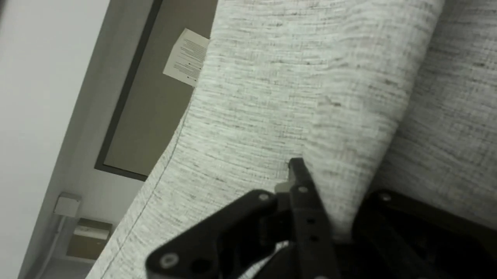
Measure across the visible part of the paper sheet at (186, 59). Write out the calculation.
True size ≈ 28.4 cm
Edges: (179, 80), (197, 33)
Size in the image = √((197 - 179)² + (80 - 33)²) = 50 px
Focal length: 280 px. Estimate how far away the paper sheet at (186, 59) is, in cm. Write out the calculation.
Distance = focal length · true size / size in the image = 280 · 28.4 / 50 = 159.0 cm
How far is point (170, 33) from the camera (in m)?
1.606
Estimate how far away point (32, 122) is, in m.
1.196
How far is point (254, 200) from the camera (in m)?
0.117
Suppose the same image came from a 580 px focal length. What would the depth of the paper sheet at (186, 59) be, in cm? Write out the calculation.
Distance = focal length · true size / size in the image = 580 · 28.4 / 50 = 329.4 cm
